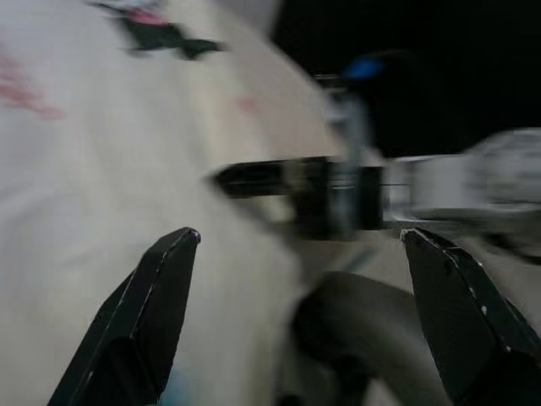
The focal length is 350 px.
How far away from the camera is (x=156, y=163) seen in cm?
23.1

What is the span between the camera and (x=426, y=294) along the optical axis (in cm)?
9.5

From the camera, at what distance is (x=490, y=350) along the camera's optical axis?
0.069 metres

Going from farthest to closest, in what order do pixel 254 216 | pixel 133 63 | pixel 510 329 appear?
1. pixel 133 63
2. pixel 254 216
3. pixel 510 329

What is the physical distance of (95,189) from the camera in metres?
0.198

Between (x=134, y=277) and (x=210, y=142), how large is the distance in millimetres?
206

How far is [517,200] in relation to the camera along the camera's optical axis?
0.627 feet

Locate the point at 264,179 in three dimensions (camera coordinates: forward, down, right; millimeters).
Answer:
(255, -16, -7)

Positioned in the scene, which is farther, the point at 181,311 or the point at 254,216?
the point at 254,216

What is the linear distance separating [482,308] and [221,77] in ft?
1.134

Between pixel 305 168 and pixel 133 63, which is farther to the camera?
pixel 133 63

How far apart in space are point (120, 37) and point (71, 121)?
146 millimetres

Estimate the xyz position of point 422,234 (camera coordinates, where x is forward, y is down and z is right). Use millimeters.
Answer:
(99, 9, 43)

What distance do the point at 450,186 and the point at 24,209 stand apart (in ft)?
0.797

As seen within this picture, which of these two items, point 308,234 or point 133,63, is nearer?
point 308,234

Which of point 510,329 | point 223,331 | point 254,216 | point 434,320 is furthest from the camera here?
point 254,216

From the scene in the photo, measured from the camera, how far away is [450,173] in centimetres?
22.4

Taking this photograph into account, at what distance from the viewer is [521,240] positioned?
0.216 metres

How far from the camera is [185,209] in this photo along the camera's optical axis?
216mm

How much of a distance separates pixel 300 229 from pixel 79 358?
20.9cm

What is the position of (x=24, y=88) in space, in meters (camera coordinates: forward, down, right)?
(0.229, -0.076, -0.166)

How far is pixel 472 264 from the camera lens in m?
0.084

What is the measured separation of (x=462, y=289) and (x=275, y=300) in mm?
159
